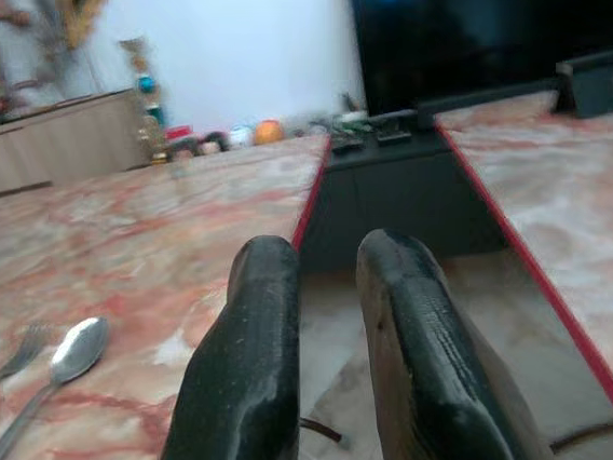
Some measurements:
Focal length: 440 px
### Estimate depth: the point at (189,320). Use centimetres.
33.6 centimetres

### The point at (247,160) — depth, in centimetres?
82.1 centimetres

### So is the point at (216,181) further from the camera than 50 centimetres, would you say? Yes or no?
yes

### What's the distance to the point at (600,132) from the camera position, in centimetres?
56.2 centimetres

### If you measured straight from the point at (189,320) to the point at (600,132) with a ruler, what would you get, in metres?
0.551 metres

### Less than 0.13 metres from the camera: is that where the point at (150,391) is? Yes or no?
no

